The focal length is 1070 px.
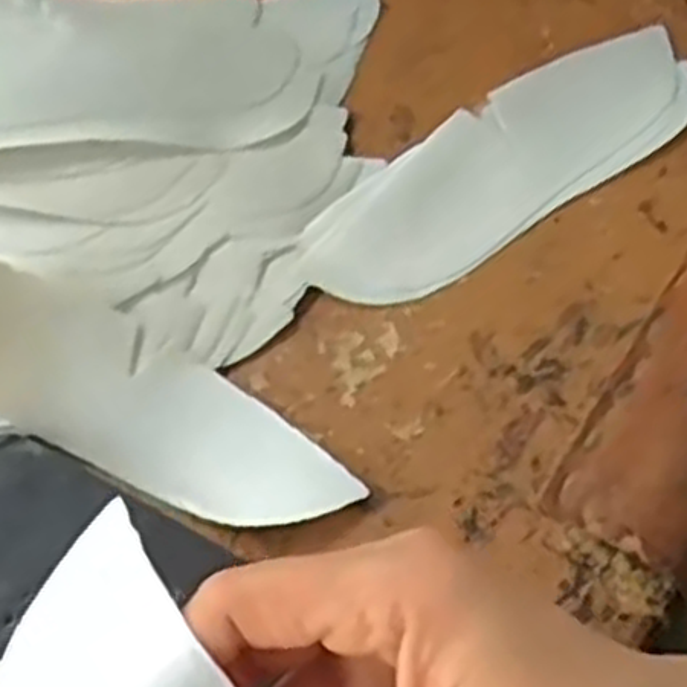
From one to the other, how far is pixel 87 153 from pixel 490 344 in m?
0.18

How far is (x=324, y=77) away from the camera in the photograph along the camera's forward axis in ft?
1.65

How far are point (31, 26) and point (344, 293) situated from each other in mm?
174

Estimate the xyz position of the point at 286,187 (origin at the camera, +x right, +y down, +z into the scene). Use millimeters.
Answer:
(-24, -66, 463)

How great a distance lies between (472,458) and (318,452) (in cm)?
6.0

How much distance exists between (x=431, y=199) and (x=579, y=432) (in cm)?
12.2

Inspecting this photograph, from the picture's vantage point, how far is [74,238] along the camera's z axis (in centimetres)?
43.3

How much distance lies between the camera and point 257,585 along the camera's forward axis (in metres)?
0.24

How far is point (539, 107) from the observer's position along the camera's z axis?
1.570 feet

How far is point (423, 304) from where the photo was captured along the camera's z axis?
0.45m

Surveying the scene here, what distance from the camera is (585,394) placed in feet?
1.39

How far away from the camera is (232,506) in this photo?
406 mm

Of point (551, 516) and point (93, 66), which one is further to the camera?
point (93, 66)

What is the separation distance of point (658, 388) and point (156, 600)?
24.4 cm

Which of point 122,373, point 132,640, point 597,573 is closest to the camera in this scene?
point 132,640

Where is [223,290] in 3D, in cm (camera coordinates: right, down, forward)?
(-4.8, -2.1, 44.3)

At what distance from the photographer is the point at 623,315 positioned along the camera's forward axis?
0.44 m

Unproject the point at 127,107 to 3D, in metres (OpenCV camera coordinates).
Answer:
(-0.090, -0.098, 0.466)

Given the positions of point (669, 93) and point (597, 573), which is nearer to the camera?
point (597, 573)

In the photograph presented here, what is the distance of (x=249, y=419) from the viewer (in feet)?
1.40

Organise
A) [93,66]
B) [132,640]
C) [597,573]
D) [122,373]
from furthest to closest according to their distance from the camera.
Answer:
[93,66], [122,373], [597,573], [132,640]

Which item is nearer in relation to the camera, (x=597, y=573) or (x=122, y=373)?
(x=597, y=573)

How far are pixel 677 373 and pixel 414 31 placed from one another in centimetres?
21.4
